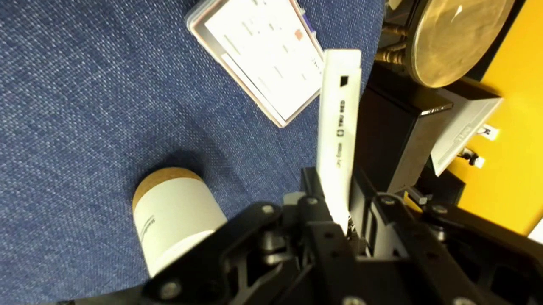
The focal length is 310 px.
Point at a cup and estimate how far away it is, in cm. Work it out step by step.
Location: (178, 216)
Edges: (138, 235), (206, 185)
Size in the image = √((206 − 138)² + (235 − 185)²) = 84 px
Actual size ≈ 8.2 cm
Depth = focal length × actual size / size in the image = 310 × 8.2 / 84 = 30.3 cm
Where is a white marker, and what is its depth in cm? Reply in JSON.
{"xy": [340, 114], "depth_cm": 14.7}
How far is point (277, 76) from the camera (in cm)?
34.3
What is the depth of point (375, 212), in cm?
12.5
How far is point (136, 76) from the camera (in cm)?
28.0
